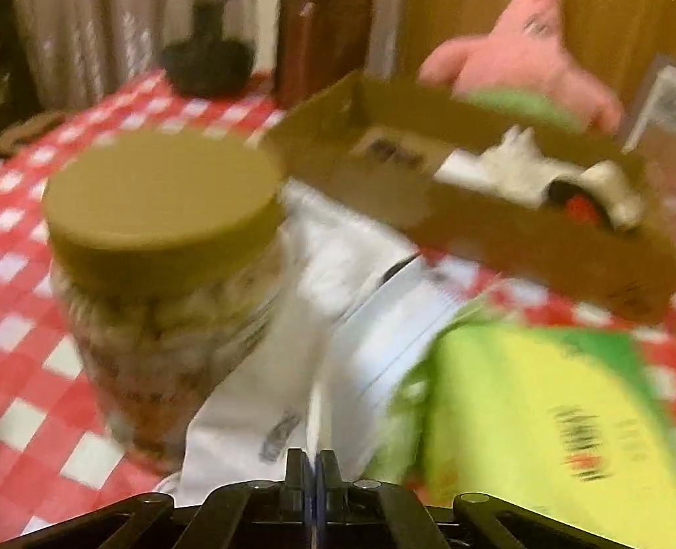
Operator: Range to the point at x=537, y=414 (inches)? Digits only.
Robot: 6.2
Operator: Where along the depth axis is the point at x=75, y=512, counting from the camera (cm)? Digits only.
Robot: 18.9
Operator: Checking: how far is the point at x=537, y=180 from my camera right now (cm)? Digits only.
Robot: 38.1
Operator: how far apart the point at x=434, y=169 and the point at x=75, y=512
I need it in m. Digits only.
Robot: 0.419
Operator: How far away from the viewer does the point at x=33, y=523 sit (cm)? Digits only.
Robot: 17.9
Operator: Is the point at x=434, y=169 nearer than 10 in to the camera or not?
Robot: Nope.
